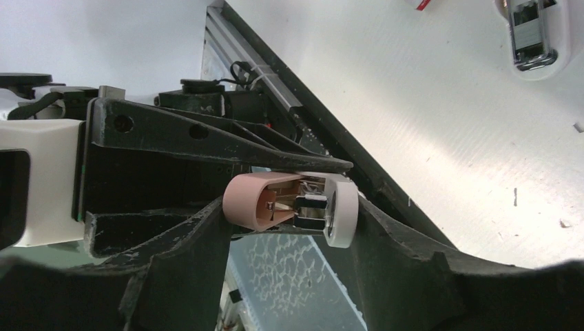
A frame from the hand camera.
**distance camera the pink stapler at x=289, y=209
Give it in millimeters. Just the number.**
147

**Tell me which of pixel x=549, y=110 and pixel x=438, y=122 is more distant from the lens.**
pixel x=438, y=122

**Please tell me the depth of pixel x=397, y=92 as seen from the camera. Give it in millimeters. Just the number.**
263

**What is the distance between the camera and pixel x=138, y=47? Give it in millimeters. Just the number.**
600

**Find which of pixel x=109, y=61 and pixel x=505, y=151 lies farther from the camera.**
pixel x=109, y=61

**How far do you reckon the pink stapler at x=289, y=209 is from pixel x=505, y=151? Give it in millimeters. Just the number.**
157

